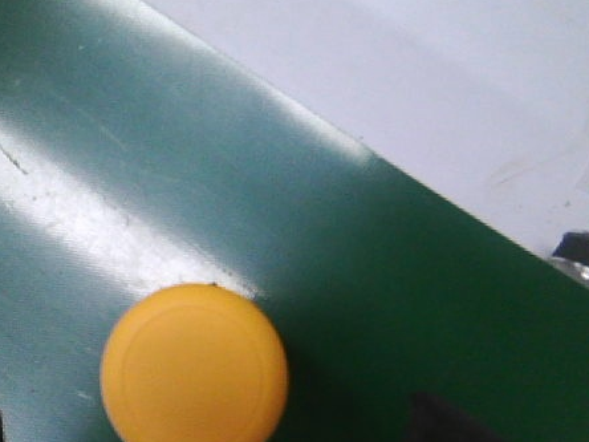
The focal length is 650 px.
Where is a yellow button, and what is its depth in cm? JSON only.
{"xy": [194, 363], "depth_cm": 14.4}
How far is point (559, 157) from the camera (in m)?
0.28
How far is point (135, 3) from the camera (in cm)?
21.8
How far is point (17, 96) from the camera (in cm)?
21.8
